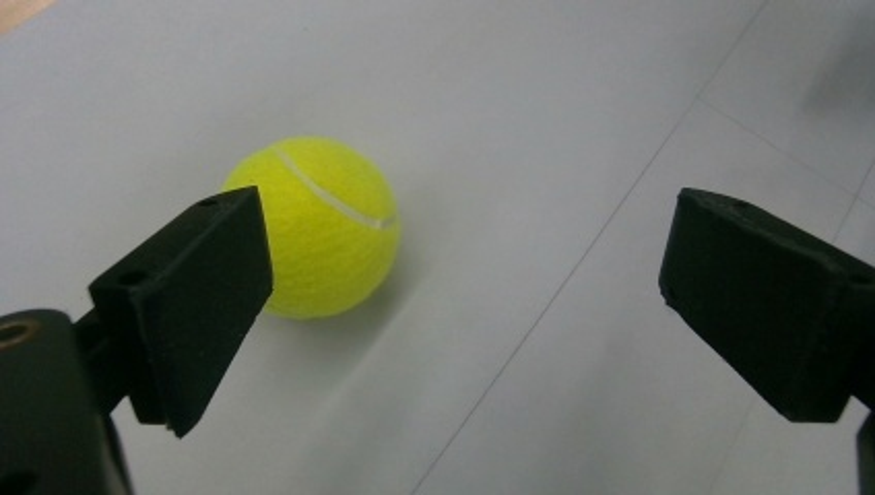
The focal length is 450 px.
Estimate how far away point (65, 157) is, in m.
0.21
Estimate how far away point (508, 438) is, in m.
0.18
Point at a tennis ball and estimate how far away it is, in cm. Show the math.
Position in the image: (318, 225)
Edge pixels: (290, 139), (349, 309)
Apparent size = √((349 − 290)² + (309 − 139)²) = 180 px
Actual size ≈ 6.2 cm
Distance = focal length × actual size / apparent size = 450 × 6.2 / 180 = 15.5 cm
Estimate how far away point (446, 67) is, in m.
0.24
